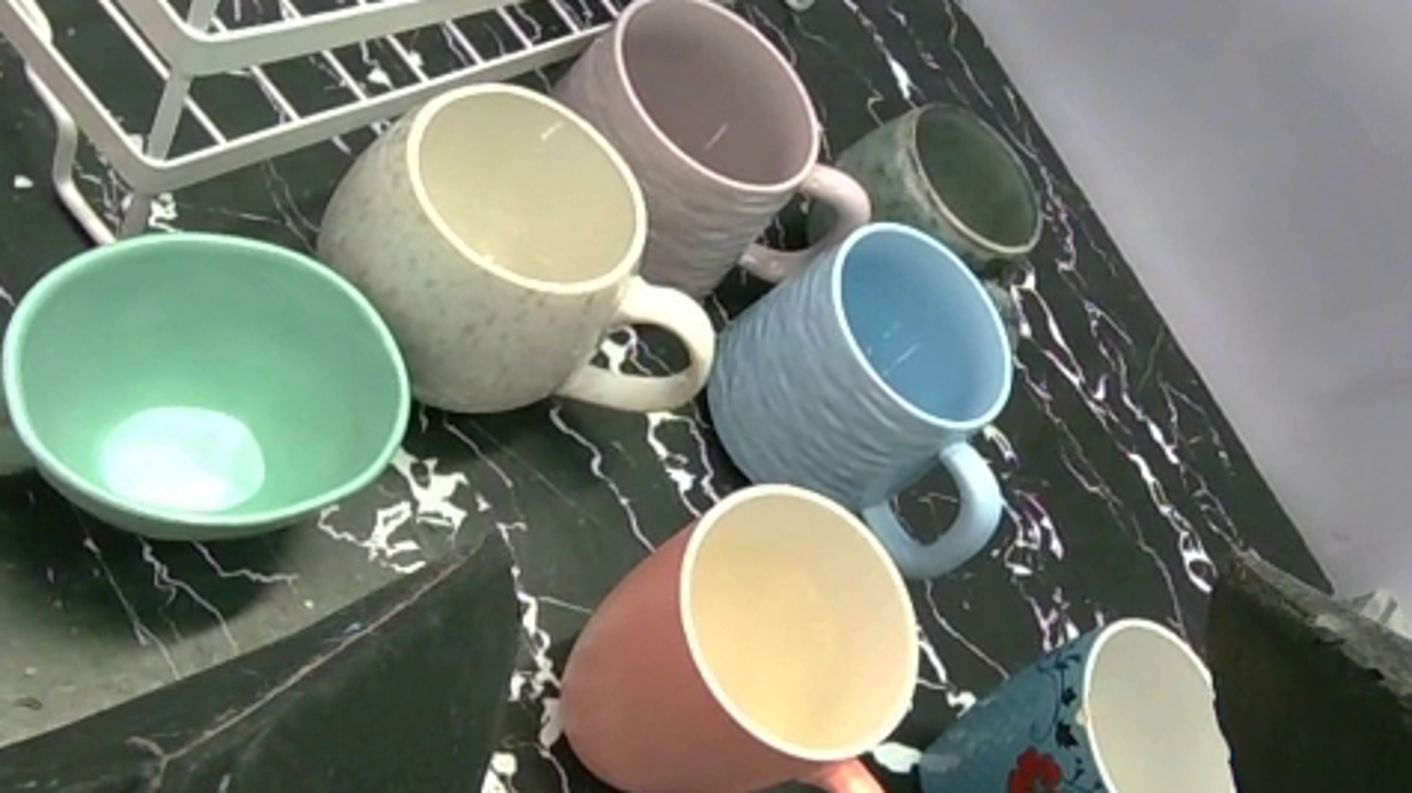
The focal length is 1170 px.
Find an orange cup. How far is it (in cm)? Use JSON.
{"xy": [750, 657], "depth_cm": 37.7}
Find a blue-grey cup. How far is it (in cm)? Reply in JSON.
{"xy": [1086, 761], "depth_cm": 38.1}
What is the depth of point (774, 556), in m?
0.36
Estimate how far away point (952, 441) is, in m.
0.45
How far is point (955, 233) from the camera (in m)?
0.49
